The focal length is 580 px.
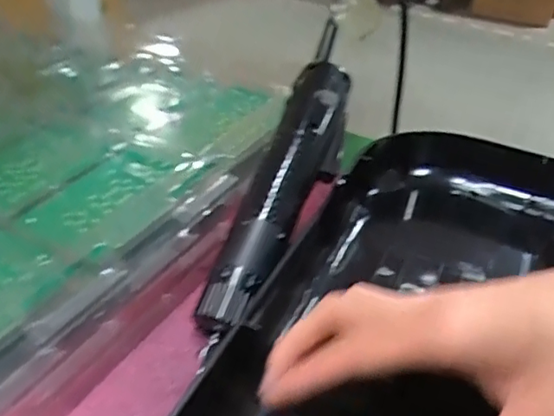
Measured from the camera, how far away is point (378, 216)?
0.444 m

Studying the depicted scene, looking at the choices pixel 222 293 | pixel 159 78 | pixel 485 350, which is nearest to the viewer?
pixel 485 350

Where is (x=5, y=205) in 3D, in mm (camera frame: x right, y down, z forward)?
(-154, -1, 329)

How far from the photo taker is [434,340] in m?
0.238

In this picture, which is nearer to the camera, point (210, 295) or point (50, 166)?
point (210, 295)

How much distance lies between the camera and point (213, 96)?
45.6cm

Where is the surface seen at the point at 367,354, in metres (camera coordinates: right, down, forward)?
(0.038, 0.061, 0.245)

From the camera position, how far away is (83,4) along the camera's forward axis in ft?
1.921

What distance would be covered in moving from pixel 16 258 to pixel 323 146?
186 millimetres

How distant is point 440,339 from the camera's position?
0.778ft

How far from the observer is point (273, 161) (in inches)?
13.76

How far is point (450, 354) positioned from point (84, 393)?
0.565 ft

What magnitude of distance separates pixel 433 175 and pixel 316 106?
4.63 inches

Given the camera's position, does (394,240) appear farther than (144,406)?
Yes

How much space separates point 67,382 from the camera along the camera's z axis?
272 millimetres

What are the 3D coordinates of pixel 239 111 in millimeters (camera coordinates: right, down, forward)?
(-29, -74, 443)

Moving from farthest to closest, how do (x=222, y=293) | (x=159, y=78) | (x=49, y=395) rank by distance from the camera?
(x=159, y=78) → (x=222, y=293) → (x=49, y=395)

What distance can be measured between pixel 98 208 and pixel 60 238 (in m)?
0.032

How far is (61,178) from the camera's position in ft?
1.165

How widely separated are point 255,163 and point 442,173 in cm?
15.3

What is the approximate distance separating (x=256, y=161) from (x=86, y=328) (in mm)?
142

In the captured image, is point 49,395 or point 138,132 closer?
point 49,395

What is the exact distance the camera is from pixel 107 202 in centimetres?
33.9
